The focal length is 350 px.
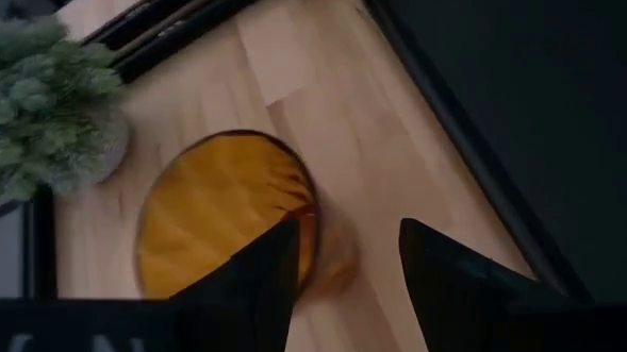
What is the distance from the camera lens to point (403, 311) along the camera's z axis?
211 mm

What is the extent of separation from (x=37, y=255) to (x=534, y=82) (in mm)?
437

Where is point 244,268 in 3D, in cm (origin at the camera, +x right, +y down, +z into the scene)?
(-1.4, 1.9, 7.0)

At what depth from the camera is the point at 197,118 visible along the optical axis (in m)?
0.321

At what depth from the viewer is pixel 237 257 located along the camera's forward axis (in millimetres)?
76

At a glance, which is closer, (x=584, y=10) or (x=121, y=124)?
(x=584, y=10)

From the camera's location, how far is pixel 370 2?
26.6 cm

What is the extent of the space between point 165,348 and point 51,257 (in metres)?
0.383

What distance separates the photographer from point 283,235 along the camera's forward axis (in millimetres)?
88

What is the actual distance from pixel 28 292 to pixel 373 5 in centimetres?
38.3

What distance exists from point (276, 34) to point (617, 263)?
300 mm

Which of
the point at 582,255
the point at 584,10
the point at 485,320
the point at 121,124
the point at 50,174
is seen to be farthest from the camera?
the point at 121,124

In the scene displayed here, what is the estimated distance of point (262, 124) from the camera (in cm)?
29.2

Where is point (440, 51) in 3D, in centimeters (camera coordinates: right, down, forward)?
(9.4, -9.2, 25.1)

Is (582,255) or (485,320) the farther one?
(582,255)

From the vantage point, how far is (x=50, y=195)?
14.00 inches

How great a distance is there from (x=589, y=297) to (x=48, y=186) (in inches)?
18.05

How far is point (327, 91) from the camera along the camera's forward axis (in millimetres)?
279

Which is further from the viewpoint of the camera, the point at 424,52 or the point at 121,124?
the point at 121,124

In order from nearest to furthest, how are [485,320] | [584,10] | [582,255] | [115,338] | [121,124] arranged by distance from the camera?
[115,338] → [485,320] → [582,255] → [584,10] → [121,124]

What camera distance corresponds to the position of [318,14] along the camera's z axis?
306 millimetres

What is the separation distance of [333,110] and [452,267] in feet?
0.698

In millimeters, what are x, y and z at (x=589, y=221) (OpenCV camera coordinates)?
(157, 26, 188)
